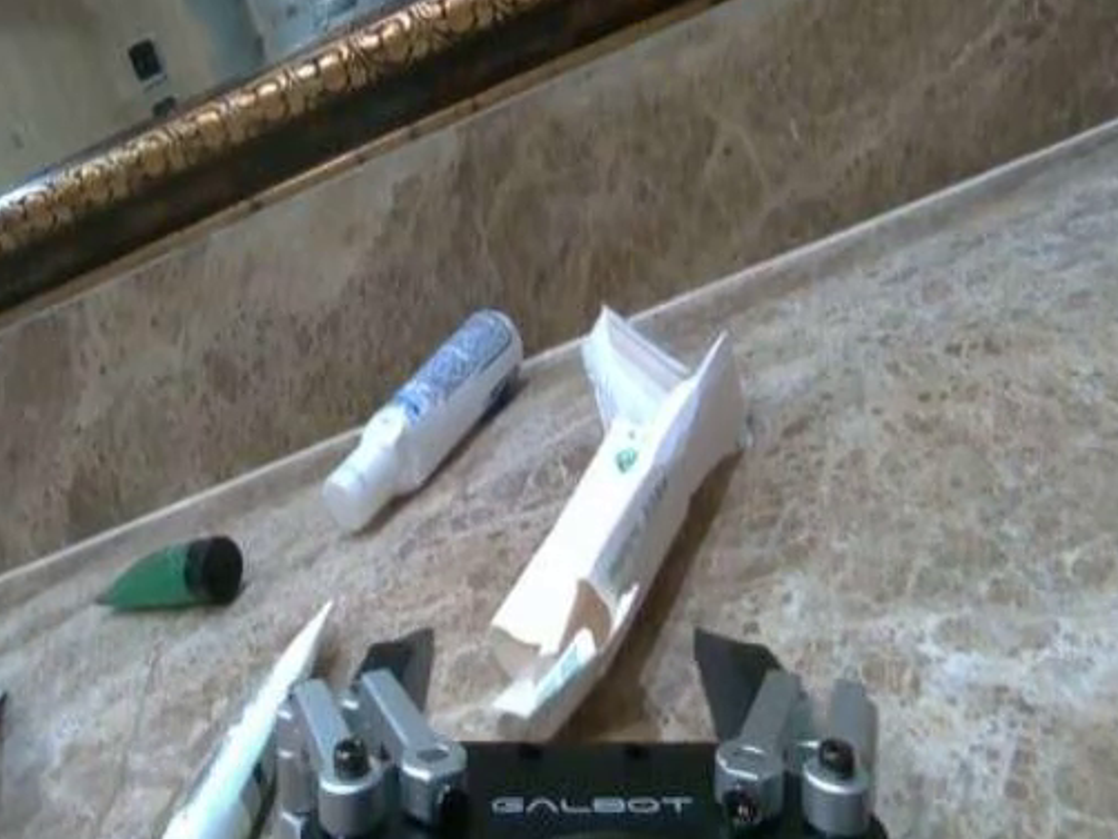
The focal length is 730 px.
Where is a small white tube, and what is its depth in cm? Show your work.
Position in the image: (406, 439)
Edges: (334, 516), (515, 328)
Apparent size = sqrt((515 - 334)^2 + (516 - 328)^2) = 261 px
Actual size: about 13.7 cm
Depth = focal length * actual size / apparent size = 730 * 13.7 / 261 = 38.3 cm
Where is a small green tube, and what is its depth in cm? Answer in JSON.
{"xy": [199, 573], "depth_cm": 36.9}
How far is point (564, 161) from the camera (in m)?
0.442
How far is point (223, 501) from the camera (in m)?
0.482
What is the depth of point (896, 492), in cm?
25.6
